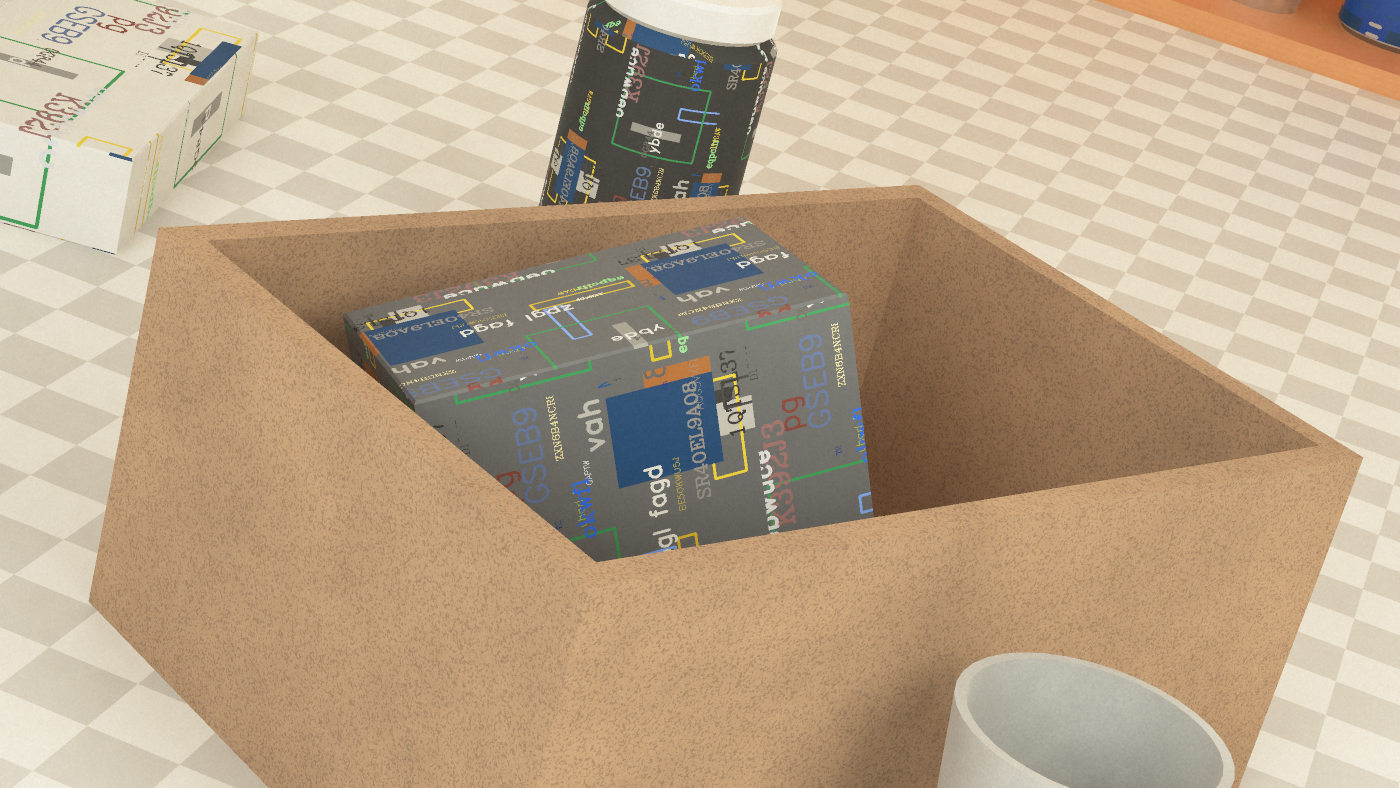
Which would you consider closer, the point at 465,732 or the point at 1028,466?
the point at 465,732

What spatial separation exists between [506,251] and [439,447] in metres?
0.165

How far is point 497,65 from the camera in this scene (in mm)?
1393

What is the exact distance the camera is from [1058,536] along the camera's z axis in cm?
79.0

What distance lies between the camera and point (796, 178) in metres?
1.352

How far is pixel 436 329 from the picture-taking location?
80.4 cm

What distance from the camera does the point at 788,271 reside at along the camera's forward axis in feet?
2.661

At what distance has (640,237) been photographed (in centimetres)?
91.3

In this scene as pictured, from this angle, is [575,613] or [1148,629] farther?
[1148,629]

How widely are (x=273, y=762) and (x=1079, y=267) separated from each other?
0.643 meters

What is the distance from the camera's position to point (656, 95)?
3.451 feet

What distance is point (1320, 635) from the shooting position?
1042 millimetres

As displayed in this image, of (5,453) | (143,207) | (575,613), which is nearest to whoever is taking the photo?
(575,613)

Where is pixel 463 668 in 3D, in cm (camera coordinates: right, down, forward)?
(-5.8, 6.7, 71.6)

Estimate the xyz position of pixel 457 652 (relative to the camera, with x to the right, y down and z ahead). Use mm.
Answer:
(-60, 64, 717)

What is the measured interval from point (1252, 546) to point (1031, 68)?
0.796 meters

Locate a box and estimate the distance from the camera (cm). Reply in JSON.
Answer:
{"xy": [642, 388], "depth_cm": 77.8}

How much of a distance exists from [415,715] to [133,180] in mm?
401
